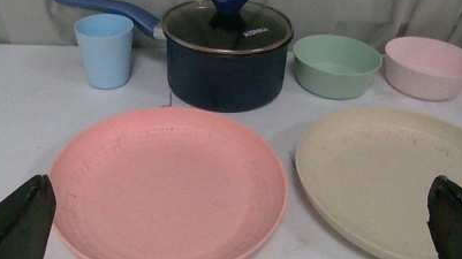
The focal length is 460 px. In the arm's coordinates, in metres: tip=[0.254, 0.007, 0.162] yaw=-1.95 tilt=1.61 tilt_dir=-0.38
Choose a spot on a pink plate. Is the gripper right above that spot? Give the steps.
Pink plate: at (168, 190)
Going straight down, the gripper lands: below the picture
Error right in the picture ≈ -0.020 m
Error up in the picture ≈ 0.274 m
Picture right, in the arm's axes = (cos(yaw), sin(yaw)) = (cos(-1.95), sin(-1.95)) = (-0.370, -0.929)
Picture up, in the arm's axes = (-sin(yaw), cos(yaw)) = (0.929, -0.370)
Move = error right * picture right + error up * picture up = -0.020 * (-0.370, -0.929) + 0.274 * (0.929, -0.370) = (0.262, -0.083) m
Goal = tip + move = (0.254, 0.007) + (0.262, -0.083) = (0.516, -0.076) m
Length of the move = sqrt(0.262^2 + (-0.083)^2) = 0.275 m
Lined up (within 0.02 m)? 0.275 >= 0.02, so no
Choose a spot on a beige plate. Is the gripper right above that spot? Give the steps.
Beige plate: at (415, 181)
Going straight down, the gripper lands: below the picture
Error right in the picture ≈ 0.233 m
Error up in the picture ≈ 0.289 m
Picture right, in the arm's axes = (cos(yaw), sin(yaw)) = (cos(-1.95), sin(-1.95)) = (-0.370, -0.929)
Picture up, in the arm's axes = (-sin(yaw), cos(yaw)) = (0.929, -0.370)
Move = error right * picture right + error up * picture up = 0.233 * (-0.370, -0.929) + 0.289 * (0.929, -0.370) = (0.182, -0.323) m
Goal = tip + move = (0.254, 0.007) + (0.182, -0.323) = (0.436, -0.316) m
Length of the move = sqrt(0.182^2 + (-0.323)^2) = 0.371 m
Lined up (within 0.02 m)? 0.371 >= 0.02, so no
